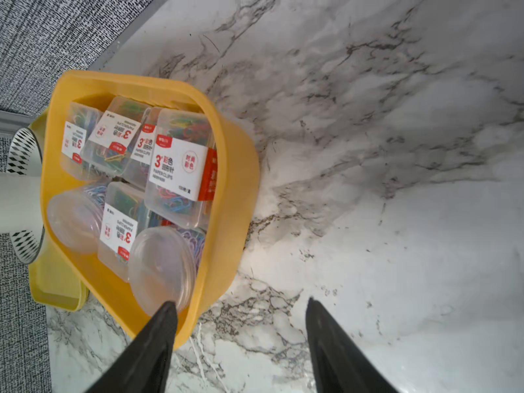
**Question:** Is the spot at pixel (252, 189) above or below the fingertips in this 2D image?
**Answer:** Above.

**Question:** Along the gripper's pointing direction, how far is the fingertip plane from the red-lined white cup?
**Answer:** 20 centimetres.

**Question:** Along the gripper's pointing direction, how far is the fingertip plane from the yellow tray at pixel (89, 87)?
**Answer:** 17 centimetres.

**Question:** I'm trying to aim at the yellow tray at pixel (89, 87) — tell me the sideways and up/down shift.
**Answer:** 15 centimetres left, 8 centimetres up.

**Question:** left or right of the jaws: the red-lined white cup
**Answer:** Left.

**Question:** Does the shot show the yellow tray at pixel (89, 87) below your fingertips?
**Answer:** No.

